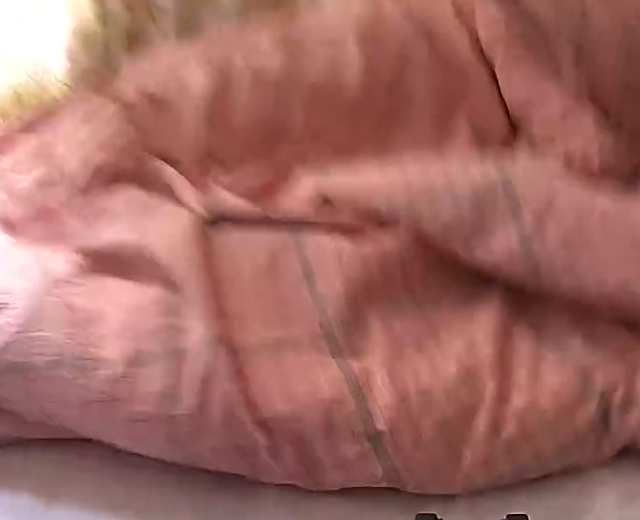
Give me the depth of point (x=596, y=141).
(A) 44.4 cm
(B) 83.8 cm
(A)
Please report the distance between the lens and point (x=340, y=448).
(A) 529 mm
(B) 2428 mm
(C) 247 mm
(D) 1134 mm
(C)
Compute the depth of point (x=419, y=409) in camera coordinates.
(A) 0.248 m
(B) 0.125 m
(A)
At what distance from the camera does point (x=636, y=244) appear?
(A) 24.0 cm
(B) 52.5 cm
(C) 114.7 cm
(A)
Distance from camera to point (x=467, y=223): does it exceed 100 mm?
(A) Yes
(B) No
(A)
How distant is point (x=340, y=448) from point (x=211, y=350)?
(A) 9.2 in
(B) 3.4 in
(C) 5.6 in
(B)
